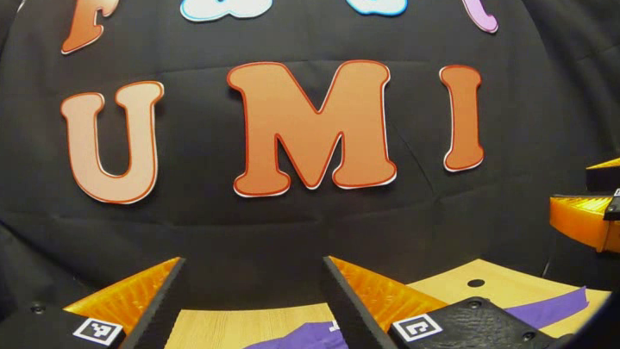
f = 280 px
- Could you work out the distance between the spot at (424,81) and the spot at (205,76), in millimeters? No need to be exact.
- Roughly 557 mm
- does the spot at (205,76) sit closer to the lens than the spot at (289,302) does
Return a boolean.
- True
- What distance is the spot at (432,108) from the camera at, in millimeters? No need to be exact.
- Roughly 663 mm
- Is distance camera to the spot at (231,81) smaller than 1000 mm? Return a boolean.
- True
